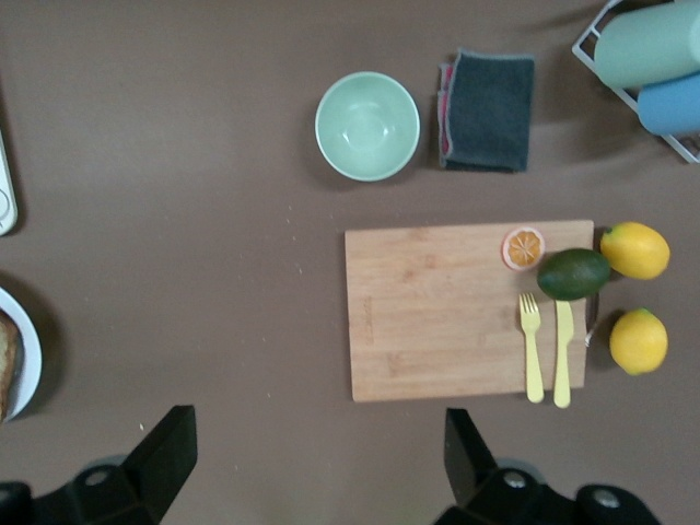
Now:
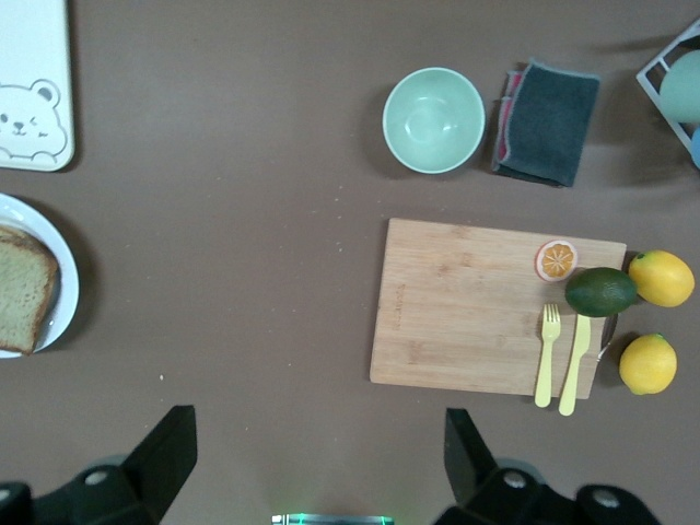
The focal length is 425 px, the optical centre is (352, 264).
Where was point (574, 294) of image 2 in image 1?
[545, 281]
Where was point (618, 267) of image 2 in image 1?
[588, 246]
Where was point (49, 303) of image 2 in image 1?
[14, 369]
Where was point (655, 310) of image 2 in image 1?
[635, 283]
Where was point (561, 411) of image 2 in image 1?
[557, 404]
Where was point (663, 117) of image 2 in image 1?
[606, 86]
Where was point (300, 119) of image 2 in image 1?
[237, 146]
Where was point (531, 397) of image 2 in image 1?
[523, 393]
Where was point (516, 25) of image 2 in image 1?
[440, 18]
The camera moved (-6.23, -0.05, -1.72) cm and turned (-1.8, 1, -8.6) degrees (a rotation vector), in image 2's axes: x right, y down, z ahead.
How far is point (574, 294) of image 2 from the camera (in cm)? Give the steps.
Match in image 1: (545, 281)
Lens distortion: small
Corrected for the turn = (545, 281) rotated by (1.8, -1, 8.6) degrees = (532, 295)
Parallax in x = 532 − 574 = -42 px
Pixels from centre = 532 − 352 = 180 px
Depth = (focal length × move right − pixels from centre × move ahead) ÷ parallax = (425 × (-6.23) − 180 × (-1.72)) ÷ (-42) = (-2647.75 − (-309.6)) ÷ (-42) = -2338.15 ÷ (-42) = 55.7 cm
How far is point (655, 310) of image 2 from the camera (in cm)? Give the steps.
Match in image 1: (635, 283)
Lens distortion: small
Corrected for the turn = (635, 283) rotated by (1.8, -1, 8.6) degrees = (619, 311)
Parallax in x = 619 − 655 = -36 px
Pixels from centre = 619 − 352 = 267 px
Depth = (focal length × move right − pixels from centre × move ahead) ÷ parallax = (425 × (-6.23) − 267 × (-1.72)) ÷ (-36) = (-2647.75 − (-459.24)) ÷ (-36) = -2188.51 ÷ (-36) = 60.8 cm
